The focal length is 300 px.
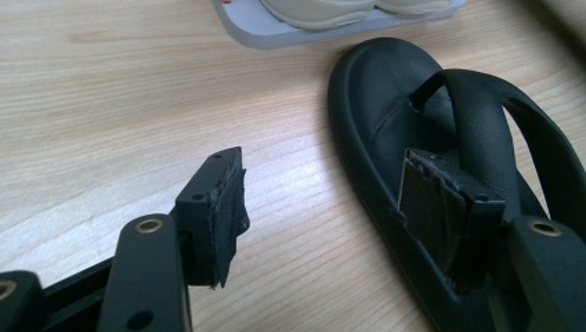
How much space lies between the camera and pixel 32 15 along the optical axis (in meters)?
0.168

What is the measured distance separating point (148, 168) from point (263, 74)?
9.3cm

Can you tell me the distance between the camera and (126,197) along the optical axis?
145 mm

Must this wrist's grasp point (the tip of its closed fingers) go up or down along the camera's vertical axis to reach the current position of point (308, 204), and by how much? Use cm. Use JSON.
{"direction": "down", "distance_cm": 2.0}

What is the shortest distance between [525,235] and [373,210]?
0.336 feet

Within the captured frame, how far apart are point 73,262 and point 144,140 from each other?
65mm

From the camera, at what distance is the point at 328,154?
0.617 ft

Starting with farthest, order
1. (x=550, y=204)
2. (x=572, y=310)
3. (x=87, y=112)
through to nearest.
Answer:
1. (x=550, y=204)
2. (x=87, y=112)
3. (x=572, y=310)

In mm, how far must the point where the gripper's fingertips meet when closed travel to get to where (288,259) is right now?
65

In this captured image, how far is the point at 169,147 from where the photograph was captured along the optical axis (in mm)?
161

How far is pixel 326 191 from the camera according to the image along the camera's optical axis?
0.177 meters

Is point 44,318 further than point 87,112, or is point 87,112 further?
point 87,112

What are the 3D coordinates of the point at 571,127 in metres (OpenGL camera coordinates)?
(0.256, 0.035, -0.274)

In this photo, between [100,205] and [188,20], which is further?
[188,20]

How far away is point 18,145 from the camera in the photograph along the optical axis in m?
0.141

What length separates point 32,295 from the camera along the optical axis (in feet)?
0.168

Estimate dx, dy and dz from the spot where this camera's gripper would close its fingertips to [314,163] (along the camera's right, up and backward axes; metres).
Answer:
(0.003, 0.003, -0.071)

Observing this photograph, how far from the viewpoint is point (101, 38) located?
17.5cm

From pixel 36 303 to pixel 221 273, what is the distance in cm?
3.8

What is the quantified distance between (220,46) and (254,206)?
0.110 metres

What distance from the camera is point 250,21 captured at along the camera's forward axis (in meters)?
0.199

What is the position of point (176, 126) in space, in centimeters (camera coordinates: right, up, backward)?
(-6.5, 2.2, -16.7)

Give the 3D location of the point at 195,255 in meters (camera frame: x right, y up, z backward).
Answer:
(-0.024, -0.022, -0.074)

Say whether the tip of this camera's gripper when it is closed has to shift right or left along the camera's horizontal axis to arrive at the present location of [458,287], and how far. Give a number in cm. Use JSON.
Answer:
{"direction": "right", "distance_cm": 3.4}

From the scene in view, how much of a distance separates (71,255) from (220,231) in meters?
0.096

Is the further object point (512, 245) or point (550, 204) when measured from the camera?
point (550, 204)

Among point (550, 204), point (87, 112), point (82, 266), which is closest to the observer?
point (82, 266)
